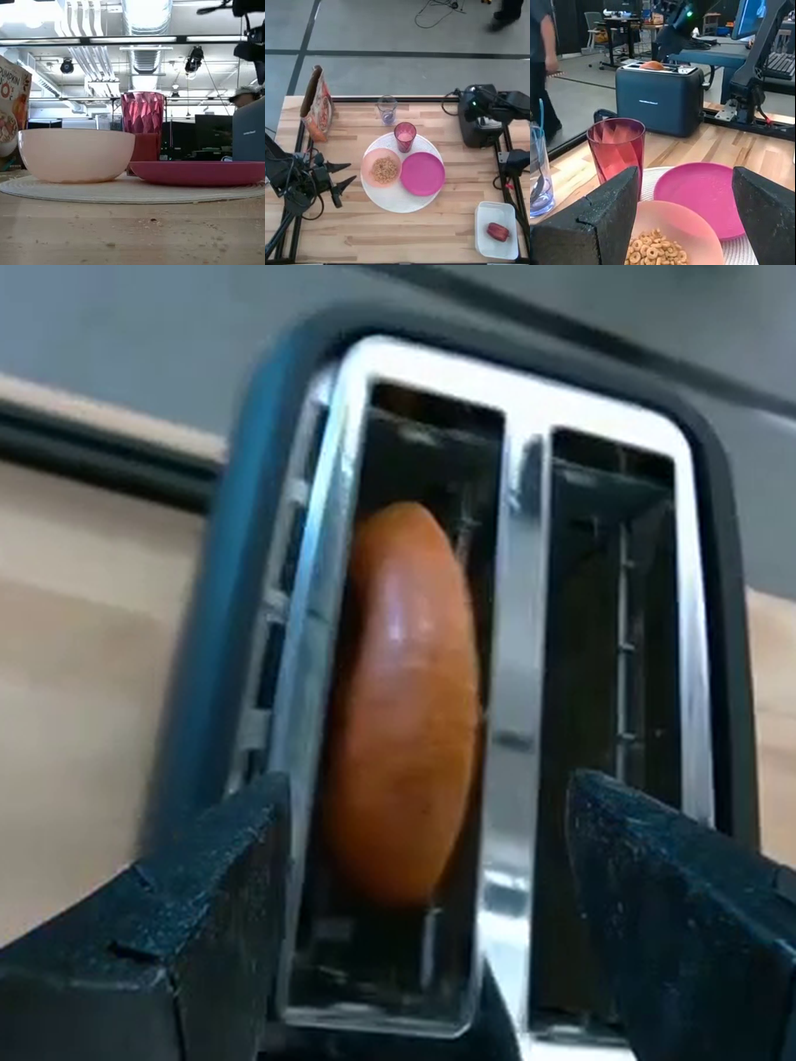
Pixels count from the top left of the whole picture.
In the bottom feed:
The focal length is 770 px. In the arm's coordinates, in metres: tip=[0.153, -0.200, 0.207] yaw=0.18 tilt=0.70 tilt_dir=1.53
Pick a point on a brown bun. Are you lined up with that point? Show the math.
Brown bun: at (403, 699)
Where the gripper would land if lowered straight down: (398, 845)
Gap right in the image ≈ 0.000 m
Gap up in the image ≈ 0.028 m
Image right, in the arm's axes = (cos(yaw), sin(yaw)) = (cos(0.18), sin(0.18)) = (0.984, 0.179)
Image up, in the arm's axes = (-sin(yaw), cos(yaw)) = (-0.179, 0.984)
Move = gap right × image right + gap up × image up = 0.000 × (0.984, 0.179) + 0.028 × (-0.179, 0.984) = (-0.005, 0.028) m
Goal = tip + move = (0.153, -0.200) + (-0.005, 0.028) = (0.148, -0.172) m
Distance to move = √((-0.005)² + 0.028²) = 0.028 m
Lined up (within 0.02 m)? 0.028 ≥ 0.02, so no
